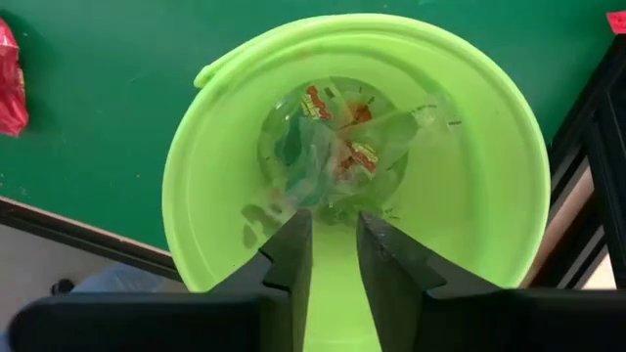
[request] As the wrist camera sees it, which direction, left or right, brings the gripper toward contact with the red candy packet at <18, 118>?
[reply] Left
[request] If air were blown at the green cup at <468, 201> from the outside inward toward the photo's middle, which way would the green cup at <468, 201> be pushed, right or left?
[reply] Left
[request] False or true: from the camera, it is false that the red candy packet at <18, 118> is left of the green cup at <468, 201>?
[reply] False
